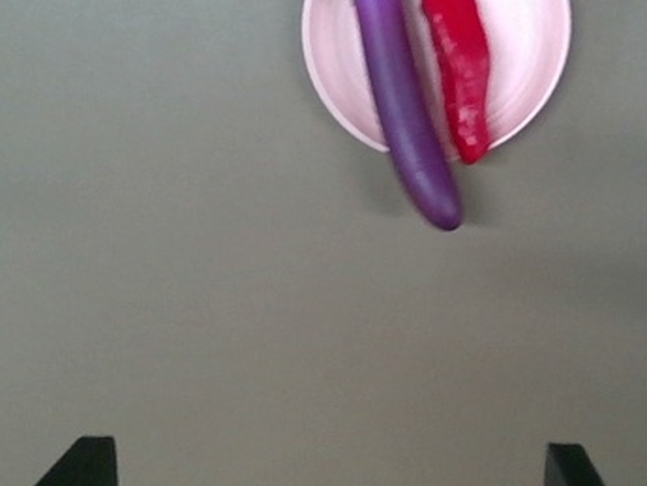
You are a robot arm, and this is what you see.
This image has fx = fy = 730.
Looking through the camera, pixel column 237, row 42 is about 58 centimeters away.
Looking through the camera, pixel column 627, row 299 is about 59 centimeters away.
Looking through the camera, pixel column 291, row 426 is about 65 centimeters away.
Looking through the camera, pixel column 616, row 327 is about 59 centimeters away.
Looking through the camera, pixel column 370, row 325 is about 62 centimeters away.
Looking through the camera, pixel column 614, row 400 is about 61 centimeters away.
